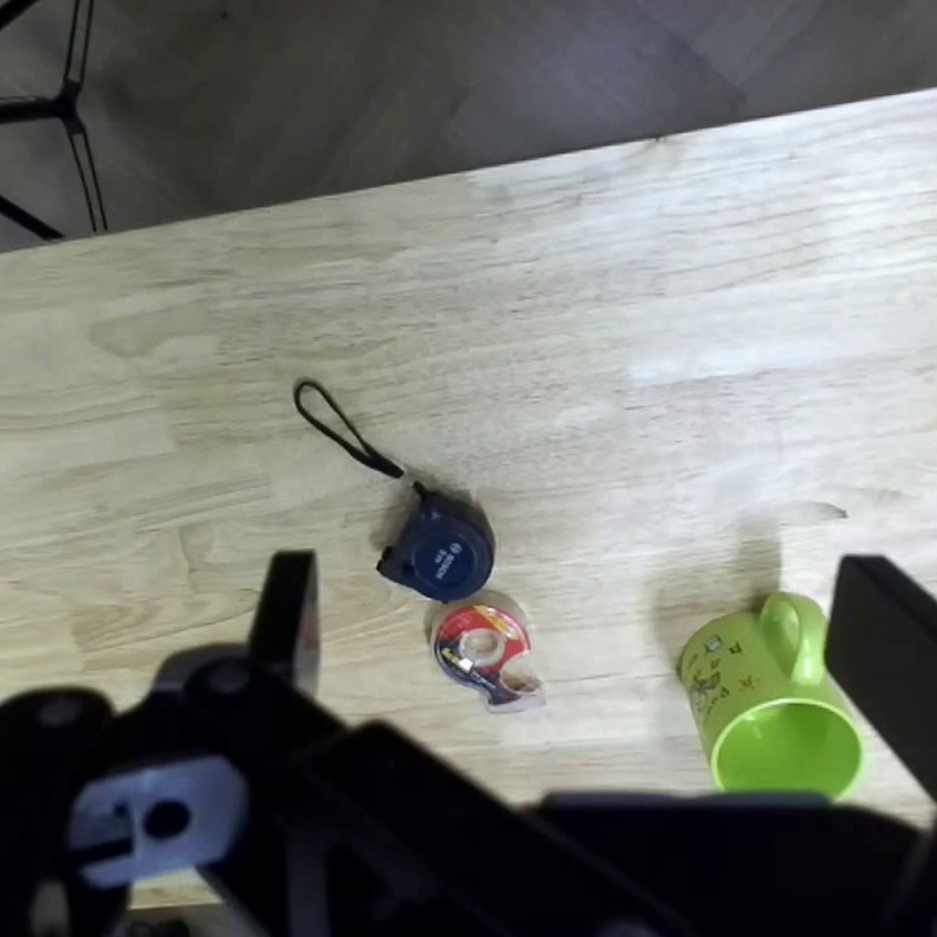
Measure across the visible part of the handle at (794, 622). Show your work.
Physical size ≈ 5.4 cm
Edges: (779, 592), (823, 678)
Size in the image = √((823 − 779)² + (678 − 592)²) = 97 px
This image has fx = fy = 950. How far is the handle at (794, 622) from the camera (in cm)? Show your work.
Distance = focal length × physical size / size in the image = 950 × 5.4 / 97 = 52.9 cm
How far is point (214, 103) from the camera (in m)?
1.168
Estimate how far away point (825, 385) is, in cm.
55.4
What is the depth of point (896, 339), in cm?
54.1
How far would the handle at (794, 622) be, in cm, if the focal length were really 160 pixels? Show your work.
Distance = focal length × physical size / size in the image = 160 × 5.4 / 97 = 8.9 cm
